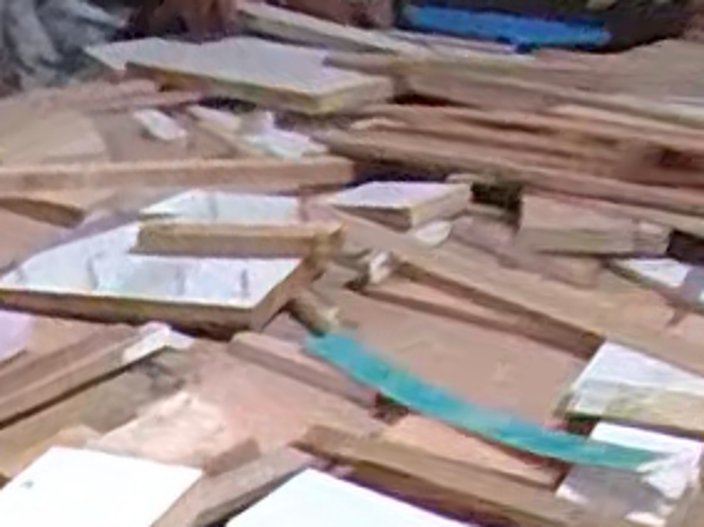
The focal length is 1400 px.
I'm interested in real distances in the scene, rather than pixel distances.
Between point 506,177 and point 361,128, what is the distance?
19.0cm

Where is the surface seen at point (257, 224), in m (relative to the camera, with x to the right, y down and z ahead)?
(-0.066, -0.027, 0.986)

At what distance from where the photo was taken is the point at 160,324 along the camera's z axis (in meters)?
0.89

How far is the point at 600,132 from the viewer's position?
3.499ft

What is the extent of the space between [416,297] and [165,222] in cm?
19.1

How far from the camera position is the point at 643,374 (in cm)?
78.2

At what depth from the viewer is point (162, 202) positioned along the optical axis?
1006mm

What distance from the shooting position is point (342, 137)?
3.966 feet

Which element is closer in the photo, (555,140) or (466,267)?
(466,267)

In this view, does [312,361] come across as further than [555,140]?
No

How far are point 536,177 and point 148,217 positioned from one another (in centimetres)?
28.6

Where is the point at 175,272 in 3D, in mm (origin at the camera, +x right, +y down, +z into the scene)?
(-116, 6, 925)

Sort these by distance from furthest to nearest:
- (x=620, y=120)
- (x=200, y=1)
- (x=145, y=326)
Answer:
1. (x=200, y=1)
2. (x=620, y=120)
3. (x=145, y=326)

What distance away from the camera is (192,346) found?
875mm

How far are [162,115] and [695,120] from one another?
1.707 feet

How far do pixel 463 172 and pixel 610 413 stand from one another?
15.14 inches

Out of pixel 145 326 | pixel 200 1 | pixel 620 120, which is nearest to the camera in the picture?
pixel 145 326

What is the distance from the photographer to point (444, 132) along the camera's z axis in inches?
46.10

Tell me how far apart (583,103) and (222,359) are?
0.40 metres

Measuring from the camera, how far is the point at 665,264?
0.95m

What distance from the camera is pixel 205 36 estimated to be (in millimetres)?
1487

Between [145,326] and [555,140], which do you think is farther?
[555,140]

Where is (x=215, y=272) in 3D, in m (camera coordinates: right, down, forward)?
(-0.088, 0.006, 0.905)
